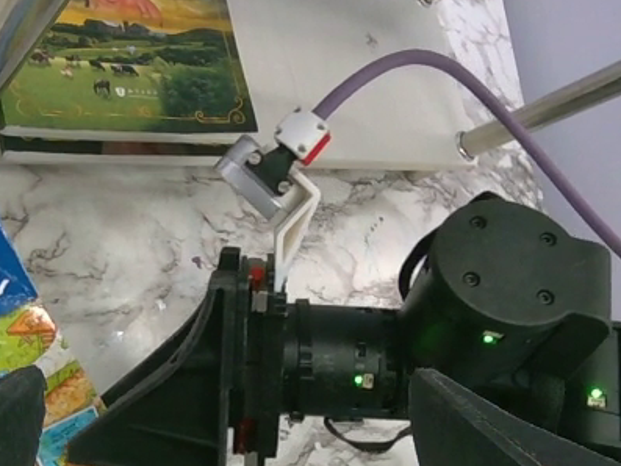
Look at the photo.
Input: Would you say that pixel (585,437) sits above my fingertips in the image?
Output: No.
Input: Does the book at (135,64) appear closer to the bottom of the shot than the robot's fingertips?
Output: No.
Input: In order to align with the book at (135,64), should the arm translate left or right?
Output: Left.
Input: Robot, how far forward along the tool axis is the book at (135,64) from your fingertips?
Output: 22.3 centimeters.
